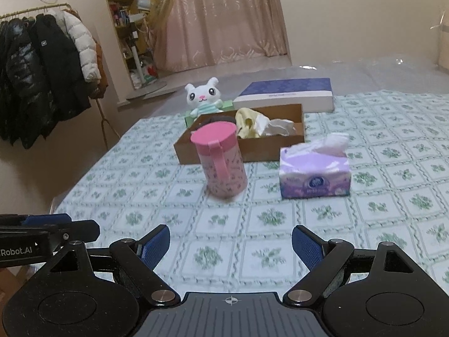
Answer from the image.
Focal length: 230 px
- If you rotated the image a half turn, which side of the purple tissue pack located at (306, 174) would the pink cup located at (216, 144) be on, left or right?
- right
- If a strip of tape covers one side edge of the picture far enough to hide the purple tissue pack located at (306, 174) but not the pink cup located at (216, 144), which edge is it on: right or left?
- right
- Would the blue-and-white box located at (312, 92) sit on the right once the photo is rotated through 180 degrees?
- no
